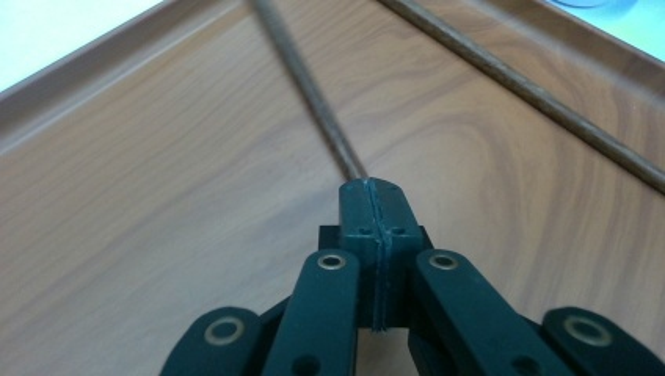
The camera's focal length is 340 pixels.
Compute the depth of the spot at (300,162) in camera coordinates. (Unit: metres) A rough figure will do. In camera coordinates, the spot at (300,162) has a depth of 0.12 m.
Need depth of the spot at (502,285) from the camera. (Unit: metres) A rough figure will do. The estimated depth of the spot at (502,285) from the camera is 0.11 m.
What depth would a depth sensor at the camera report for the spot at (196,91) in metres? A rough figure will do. As far as I can tell, the spot at (196,91) is 0.13 m from the camera.
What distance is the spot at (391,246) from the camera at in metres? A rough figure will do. The spot at (391,246) sits 0.08 m from the camera.
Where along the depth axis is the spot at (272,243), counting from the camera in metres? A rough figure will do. In this image, the depth of the spot at (272,243) is roughly 0.11 m.
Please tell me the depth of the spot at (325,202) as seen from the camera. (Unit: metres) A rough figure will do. From the viewpoint of this photo, the spot at (325,202) is 0.12 m away.
